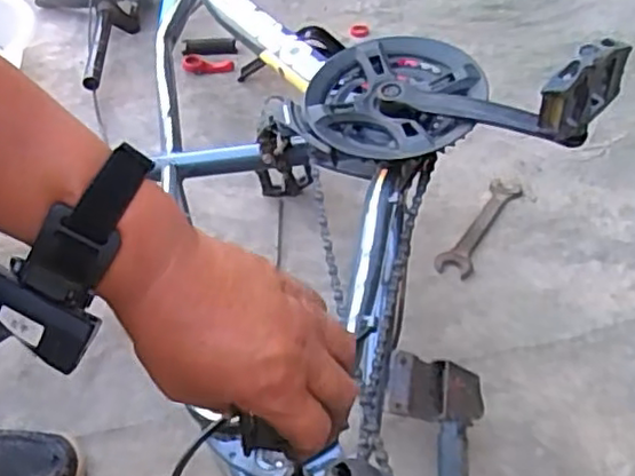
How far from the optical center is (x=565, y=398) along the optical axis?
0.782 metres

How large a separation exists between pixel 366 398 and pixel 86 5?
3.339ft

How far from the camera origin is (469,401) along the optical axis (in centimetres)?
69.6

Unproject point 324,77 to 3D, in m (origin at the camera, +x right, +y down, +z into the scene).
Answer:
(0.005, -0.176, 0.764)

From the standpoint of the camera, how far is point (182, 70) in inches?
47.06

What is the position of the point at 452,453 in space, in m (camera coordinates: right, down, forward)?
(0.109, 0.180, 0.668)

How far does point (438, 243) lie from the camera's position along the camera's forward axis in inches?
36.40

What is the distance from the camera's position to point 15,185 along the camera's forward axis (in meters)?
0.305

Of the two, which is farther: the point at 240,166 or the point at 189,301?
the point at 240,166

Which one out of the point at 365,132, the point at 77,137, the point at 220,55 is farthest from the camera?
the point at 220,55

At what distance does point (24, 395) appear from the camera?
2.415 ft

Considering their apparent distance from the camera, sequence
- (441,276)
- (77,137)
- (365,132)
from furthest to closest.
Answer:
1. (441,276)
2. (365,132)
3. (77,137)

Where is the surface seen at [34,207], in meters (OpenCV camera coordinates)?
(-0.132, -0.014, 0.313)

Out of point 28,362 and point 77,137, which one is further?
point 28,362

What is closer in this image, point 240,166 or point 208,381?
point 208,381

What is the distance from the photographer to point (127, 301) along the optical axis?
33.7 cm

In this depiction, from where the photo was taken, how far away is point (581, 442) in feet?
2.465

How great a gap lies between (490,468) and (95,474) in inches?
14.48

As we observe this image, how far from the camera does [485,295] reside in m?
0.873

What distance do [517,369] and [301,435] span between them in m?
0.478

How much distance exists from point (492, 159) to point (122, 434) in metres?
0.615

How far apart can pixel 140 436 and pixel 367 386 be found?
0.256 meters

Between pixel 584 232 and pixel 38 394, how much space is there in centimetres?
66.9
